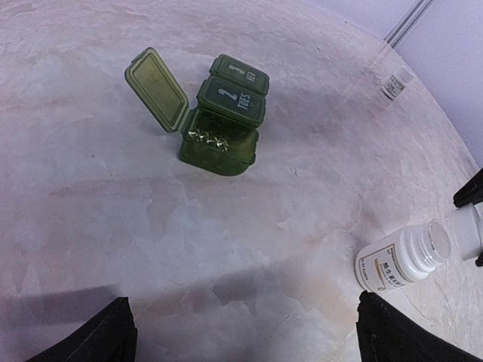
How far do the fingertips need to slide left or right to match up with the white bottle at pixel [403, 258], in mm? 85 right
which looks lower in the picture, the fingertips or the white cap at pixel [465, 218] the fingertips
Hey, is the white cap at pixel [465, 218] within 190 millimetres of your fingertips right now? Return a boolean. true
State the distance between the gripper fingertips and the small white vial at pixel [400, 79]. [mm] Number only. 368
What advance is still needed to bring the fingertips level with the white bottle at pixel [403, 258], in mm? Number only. 28
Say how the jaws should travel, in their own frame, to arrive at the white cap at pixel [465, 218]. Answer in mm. 105 right, then 30 up, then 14 forward
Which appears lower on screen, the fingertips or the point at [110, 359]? the point at [110, 359]
